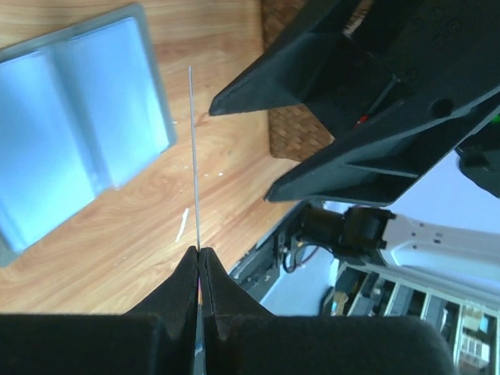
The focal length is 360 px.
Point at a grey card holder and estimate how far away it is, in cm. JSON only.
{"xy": [32, 127], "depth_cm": 19.7}
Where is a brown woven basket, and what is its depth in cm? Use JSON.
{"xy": [299, 135], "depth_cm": 41.8}
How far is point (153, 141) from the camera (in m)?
0.266
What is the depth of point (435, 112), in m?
0.153
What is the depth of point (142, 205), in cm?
29.3
